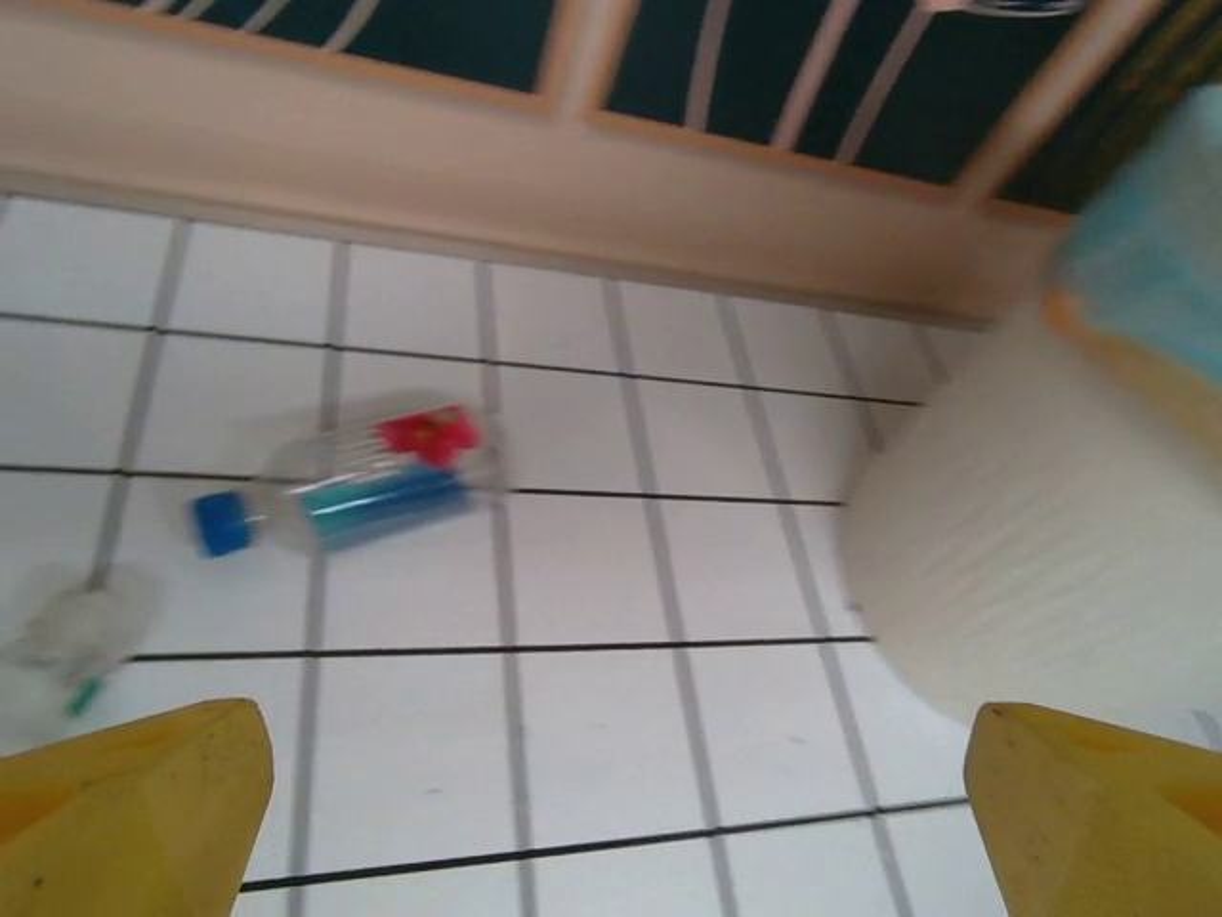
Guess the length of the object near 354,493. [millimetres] The longest measurement of the object near 354,493 is around 179 mm.
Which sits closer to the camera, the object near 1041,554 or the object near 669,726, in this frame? Between the object near 669,726 and the object near 1041,554, the nearer to the camera turns out to be the object near 1041,554.
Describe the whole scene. A clear plastic bottle with a blue cap and a red and blue label lies on a white tiled surface, with a crumpled, clear-looking item with a bit of green to its left. A large whitish object with something light blue above it is on the right, and a beige ledge with dark panels runs along the back. Two yellow gripper fingers show at the bottom corners, and the image is somewhat blurry.
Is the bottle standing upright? No, it's lying down.
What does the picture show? A clear bottle with a blue cap lies on a white tiled surface between two yellow gripper fingers, with a large white object on the right.
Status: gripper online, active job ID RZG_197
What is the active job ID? The active job ID is RZG_197.
